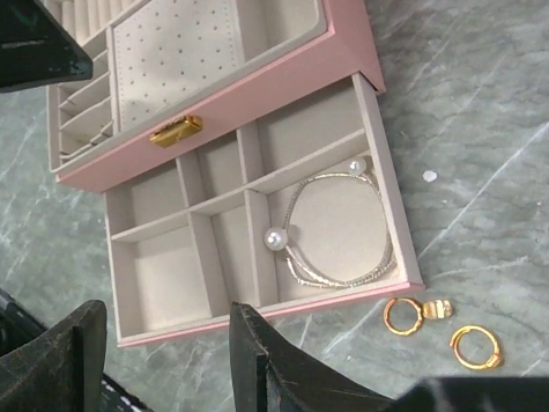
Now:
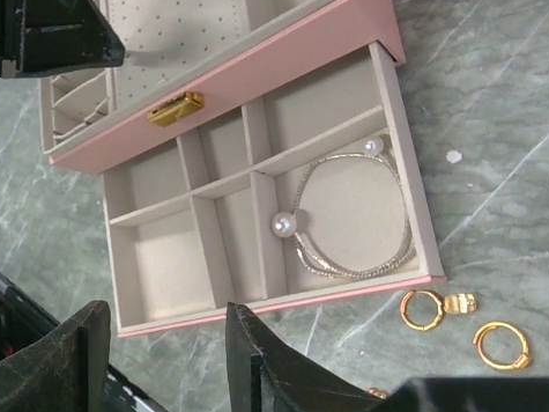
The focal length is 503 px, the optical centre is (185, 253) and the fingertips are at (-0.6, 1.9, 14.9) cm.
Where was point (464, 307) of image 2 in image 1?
[441, 313]
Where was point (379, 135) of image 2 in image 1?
[362, 157]
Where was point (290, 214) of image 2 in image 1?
[282, 229]
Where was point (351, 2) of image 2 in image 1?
[335, 38]
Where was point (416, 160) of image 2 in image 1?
[396, 178]
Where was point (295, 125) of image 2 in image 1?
[286, 147]
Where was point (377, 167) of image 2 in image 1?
[360, 185]
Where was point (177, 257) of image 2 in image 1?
[175, 270]
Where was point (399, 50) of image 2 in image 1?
[379, 80]
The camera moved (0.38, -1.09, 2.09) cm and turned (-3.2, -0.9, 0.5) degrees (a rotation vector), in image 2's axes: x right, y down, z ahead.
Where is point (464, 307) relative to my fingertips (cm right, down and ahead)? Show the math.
In image 1: (441, 313)
Lens distortion: small
With the camera's turn undone = (441, 313) rotated by (3.2, 0.9, -0.5) degrees = (450, 283)
Parallax in y = 283 - 307 = -24 px
Pixels from centre = 283 - 253 = 30 px
Depth = (focal length * move down - pixels from centre * move ahead) / parallax = (503 * (-1.09) - 30 * 2.09) / (-24) = (-548.27 - 62.7) / (-24) = -610.97 / (-24) = 25.5 cm
Right of the camera ≈ 14.3 cm
Down from the camera ≈ 2.8 cm
Offset = (right, down, depth) - fingertips = (14.3, 2.8, 25.5) - (-0.6, 1.9, 14.9) = (14.9, 0.9, 10.6) cm
Would closing now pinch that exact spot? no
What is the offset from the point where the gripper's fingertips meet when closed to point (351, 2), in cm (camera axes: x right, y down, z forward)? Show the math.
In image 1: (335, 38)
Lens distortion: small
With the camera's turn undone = (335, 38) rotated by (3.2, 0.9, -0.5) degrees = (346, 1)
Parallax in x = 346 - 351 = -5 px, too small to triangulate
Depth ≈ 22.2 cm
Right of the camera = (x - centre x) * depth / focal length = (351 - 185) * 22.2 / 503 = 7.3 cm
Down from the camera = (y - centre y) * depth / focal length = (2 - 253) * 22.2 / 503 = -11.1 cm
Offset = (right, down, depth) - fingertips = (7.3, -11.1, 22.2) - (-0.6, 1.9, 14.9) = (7.9, -13.0, 7.3) cm
Would closing now pinch that exact spot? no
